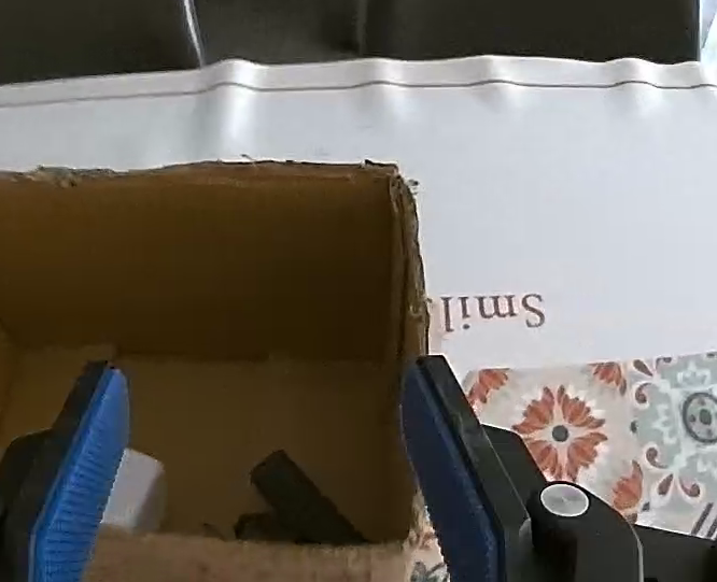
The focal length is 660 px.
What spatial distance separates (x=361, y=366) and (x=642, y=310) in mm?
181

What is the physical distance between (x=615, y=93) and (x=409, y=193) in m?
0.358

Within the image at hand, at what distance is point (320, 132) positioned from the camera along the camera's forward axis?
0.496 m

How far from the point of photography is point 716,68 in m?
0.535

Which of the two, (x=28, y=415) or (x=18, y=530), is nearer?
(x=18, y=530)

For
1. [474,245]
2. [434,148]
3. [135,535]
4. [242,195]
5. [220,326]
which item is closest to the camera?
[135,535]

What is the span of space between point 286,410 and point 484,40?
507 mm

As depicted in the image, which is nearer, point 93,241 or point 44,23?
point 93,241

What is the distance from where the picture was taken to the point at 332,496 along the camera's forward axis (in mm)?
324

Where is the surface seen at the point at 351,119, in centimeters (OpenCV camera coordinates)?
(-0.4, -13.2, 50.4)

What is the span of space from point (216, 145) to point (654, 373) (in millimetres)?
350

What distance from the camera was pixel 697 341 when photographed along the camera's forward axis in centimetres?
37.5

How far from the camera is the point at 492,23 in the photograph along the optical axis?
2.215 ft

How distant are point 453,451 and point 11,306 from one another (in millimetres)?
320

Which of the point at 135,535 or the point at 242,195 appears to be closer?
the point at 135,535

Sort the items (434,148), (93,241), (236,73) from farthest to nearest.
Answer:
(236,73) > (434,148) > (93,241)

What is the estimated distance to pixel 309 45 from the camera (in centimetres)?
175.7

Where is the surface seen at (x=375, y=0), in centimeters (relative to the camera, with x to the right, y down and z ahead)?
(2.5, -32.1, 69.0)

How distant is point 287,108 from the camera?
20.27 inches

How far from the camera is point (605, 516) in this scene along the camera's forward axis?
0.241 ft

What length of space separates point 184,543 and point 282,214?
0.472 ft

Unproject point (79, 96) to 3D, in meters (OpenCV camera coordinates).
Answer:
(-0.249, -0.172, 0.538)

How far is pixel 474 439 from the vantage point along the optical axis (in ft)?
0.301
